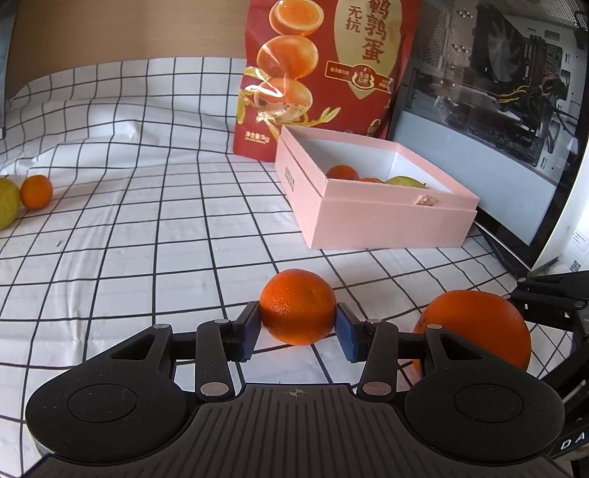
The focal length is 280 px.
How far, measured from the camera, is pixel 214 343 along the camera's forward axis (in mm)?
83

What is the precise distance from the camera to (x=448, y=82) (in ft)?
1.212

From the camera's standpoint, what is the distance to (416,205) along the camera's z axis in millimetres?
242

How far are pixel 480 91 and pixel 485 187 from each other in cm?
17.0

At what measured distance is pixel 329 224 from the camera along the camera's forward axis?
23.4 cm

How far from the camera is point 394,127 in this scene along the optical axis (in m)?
0.457

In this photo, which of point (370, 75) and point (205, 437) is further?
point (370, 75)

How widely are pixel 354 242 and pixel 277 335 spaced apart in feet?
0.452

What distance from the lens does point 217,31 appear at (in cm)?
34.3

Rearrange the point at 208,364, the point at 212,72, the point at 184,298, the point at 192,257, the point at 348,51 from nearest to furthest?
the point at 208,364 → the point at 184,298 → the point at 192,257 → the point at 348,51 → the point at 212,72

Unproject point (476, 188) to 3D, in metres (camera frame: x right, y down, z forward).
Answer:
(0.251, -0.075, 0.314)

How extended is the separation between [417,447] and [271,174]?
0.371 meters

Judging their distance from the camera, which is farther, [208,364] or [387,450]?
[208,364]

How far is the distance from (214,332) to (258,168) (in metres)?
0.330

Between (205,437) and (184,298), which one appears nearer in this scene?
(205,437)

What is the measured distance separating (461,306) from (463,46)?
41.1 cm

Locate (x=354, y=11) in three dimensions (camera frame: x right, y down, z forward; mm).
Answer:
(89, -345, 294)

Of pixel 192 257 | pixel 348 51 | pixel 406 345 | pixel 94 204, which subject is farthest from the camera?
pixel 348 51

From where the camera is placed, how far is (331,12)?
29.4 cm

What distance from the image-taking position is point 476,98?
328 mm

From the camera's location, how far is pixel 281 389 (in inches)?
2.35

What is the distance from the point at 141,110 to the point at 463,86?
520mm

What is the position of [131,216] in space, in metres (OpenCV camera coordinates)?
(-0.166, -0.026, 0.244)
